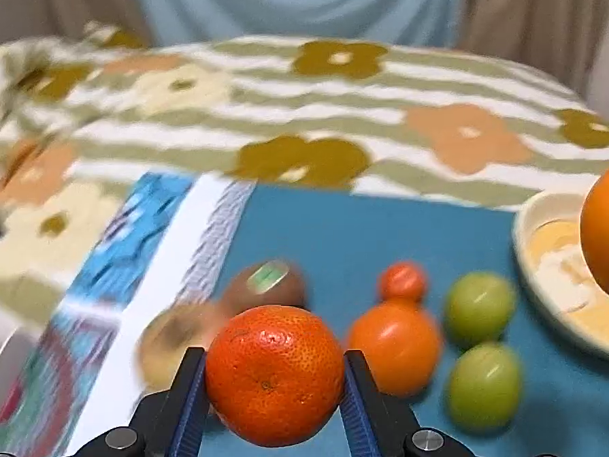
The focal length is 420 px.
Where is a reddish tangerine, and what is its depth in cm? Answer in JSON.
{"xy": [275, 376], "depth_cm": 9.4}
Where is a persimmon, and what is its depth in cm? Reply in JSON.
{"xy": [395, 347], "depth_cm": 23.6}
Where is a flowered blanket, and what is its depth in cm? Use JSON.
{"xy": [278, 109], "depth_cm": 92.6}
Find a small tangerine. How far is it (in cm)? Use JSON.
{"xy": [402, 280], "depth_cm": 29.3}
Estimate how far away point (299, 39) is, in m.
1.186
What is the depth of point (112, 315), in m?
0.319
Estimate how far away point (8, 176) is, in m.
0.824
